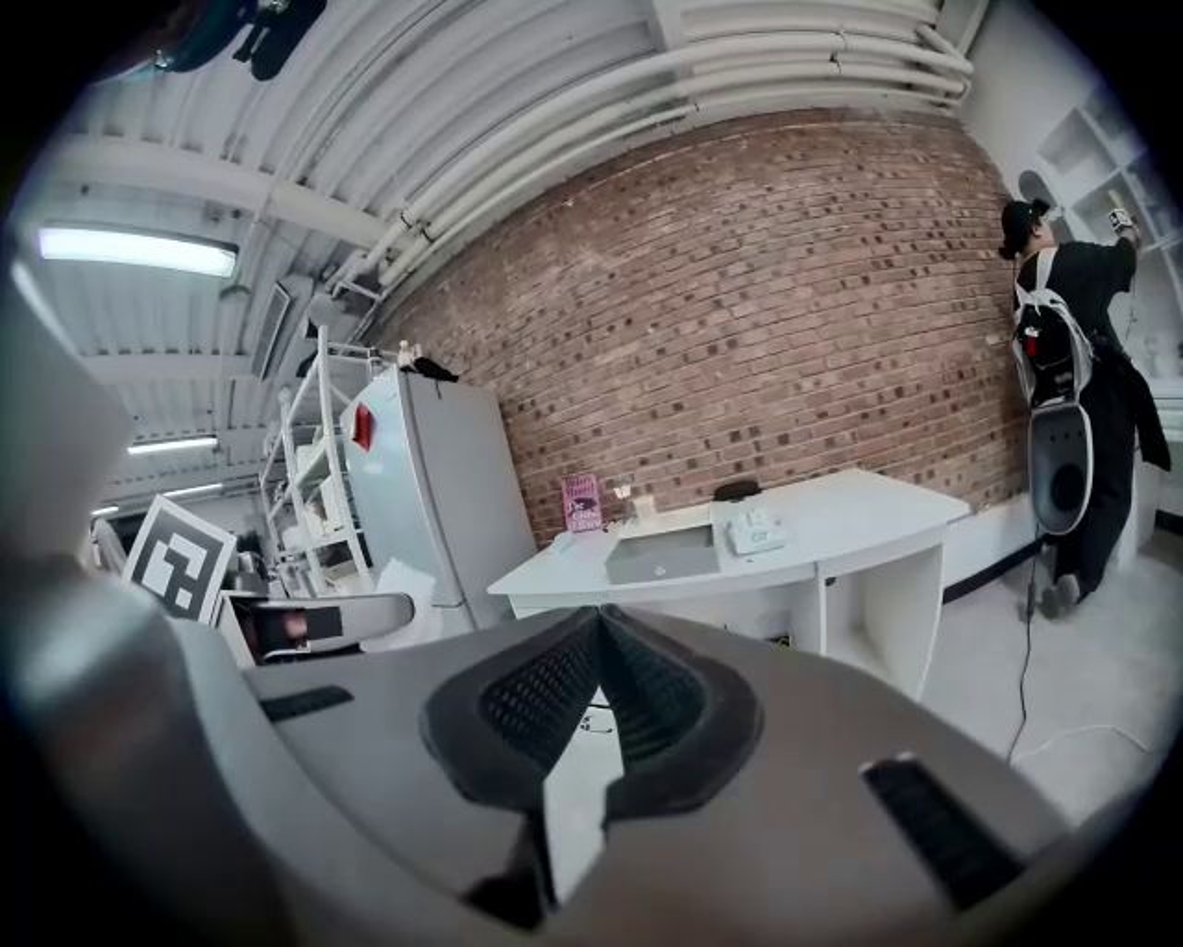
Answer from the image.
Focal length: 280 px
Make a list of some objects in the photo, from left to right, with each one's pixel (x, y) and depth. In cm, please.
- white refrigerator: [435, 491]; 87.3 cm
- pink book: [581, 498]; 121.4 cm

